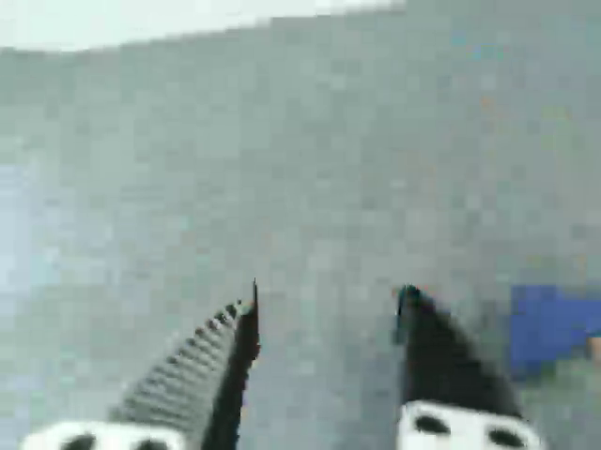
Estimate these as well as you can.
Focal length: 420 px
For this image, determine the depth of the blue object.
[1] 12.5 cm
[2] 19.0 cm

2

